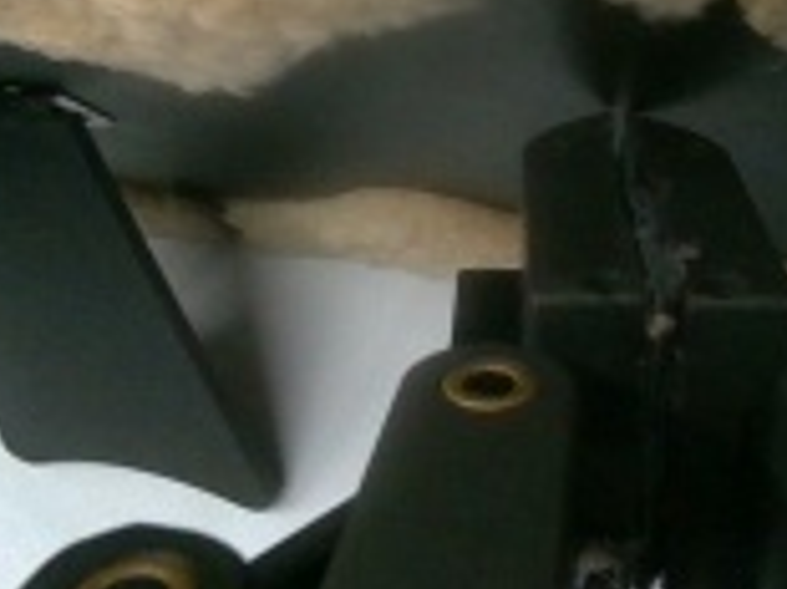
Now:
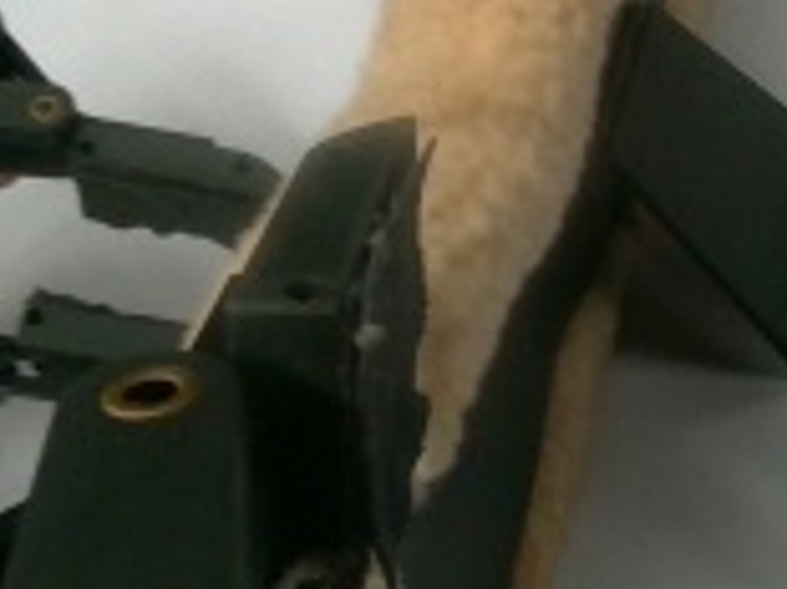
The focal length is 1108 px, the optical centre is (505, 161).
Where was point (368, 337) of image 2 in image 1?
on the gripper
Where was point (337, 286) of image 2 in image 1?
on the gripper
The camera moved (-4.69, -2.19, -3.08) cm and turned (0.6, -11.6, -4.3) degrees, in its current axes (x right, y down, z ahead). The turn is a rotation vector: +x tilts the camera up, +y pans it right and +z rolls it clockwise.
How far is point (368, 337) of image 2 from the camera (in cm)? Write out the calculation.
Match in image 1: it moves with the camera, so can't triangulate
Depth by eye ~ 7.5 cm
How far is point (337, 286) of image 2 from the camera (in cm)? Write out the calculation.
Match in image 1: it moves with the camera, so can't triangulate
Depth by eye ~ 7.2 cm
